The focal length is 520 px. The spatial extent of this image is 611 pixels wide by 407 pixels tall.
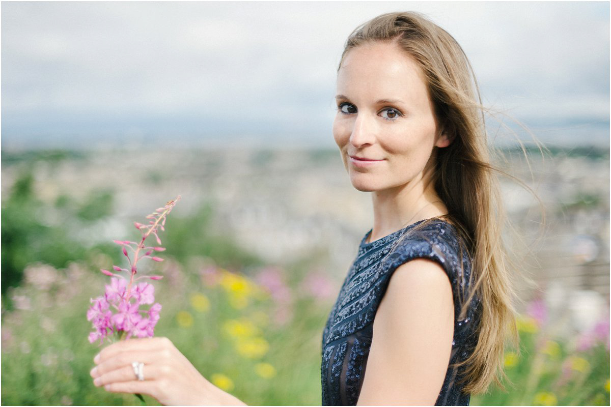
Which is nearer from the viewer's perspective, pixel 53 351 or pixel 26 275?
pixel 53 351

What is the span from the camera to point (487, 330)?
1496mm

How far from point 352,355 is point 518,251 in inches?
32.0

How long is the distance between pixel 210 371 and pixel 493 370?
2.43 m

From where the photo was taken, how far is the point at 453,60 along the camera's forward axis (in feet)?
5.09

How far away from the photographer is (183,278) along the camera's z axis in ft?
15.0

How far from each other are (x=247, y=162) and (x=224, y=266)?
14.0 metres

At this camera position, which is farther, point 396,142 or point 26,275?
point 26,275

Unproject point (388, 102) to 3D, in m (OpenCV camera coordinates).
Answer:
(0.23, -0.28, 1.44)

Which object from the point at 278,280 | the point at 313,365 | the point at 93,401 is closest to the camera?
the point at 93,401

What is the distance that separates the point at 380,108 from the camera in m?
1.47

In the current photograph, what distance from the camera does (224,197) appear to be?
11078 mm

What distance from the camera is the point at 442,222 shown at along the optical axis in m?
1.48

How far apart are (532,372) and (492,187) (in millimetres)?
2597

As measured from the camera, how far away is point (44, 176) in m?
7.32

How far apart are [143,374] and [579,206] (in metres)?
5.69

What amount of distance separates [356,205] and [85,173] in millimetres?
8401

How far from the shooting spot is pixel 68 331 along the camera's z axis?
11.2 ft

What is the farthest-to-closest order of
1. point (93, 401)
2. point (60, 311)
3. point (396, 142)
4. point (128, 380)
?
point (60, 311)
point (93, 401)
point (396, 142)
point (128, 380)

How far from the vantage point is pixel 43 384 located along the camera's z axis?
2816 millimetres

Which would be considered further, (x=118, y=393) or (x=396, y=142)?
(x=118, y=393)

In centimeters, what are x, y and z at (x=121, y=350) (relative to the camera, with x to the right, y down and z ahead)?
(-40, 32, 113)

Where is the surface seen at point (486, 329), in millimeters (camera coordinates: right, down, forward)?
(516, 361, 1495)
